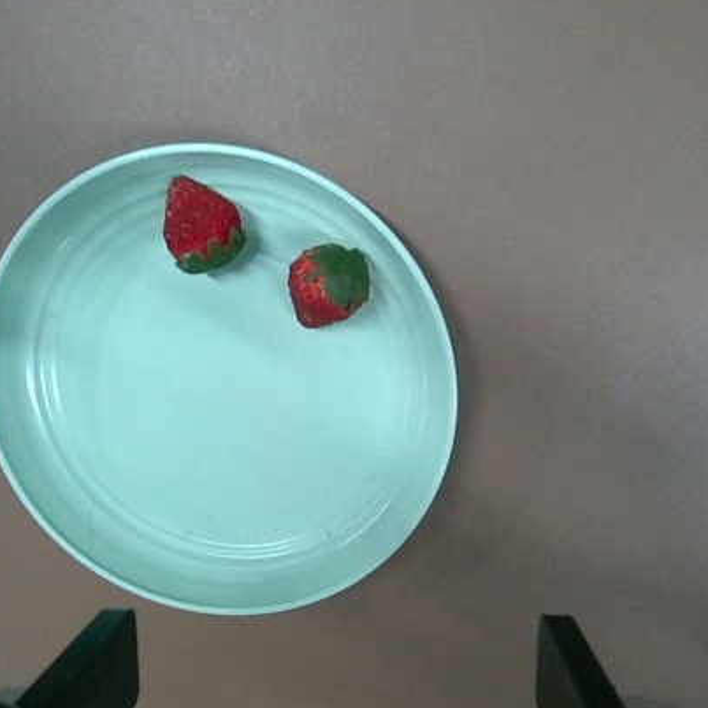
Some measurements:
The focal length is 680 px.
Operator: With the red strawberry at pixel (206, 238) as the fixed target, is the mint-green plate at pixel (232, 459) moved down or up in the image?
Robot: up
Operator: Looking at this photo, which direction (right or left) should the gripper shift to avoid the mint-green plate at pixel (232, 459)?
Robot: right
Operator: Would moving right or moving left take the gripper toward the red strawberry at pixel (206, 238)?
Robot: left
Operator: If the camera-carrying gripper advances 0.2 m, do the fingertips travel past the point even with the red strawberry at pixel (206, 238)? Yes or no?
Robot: yes
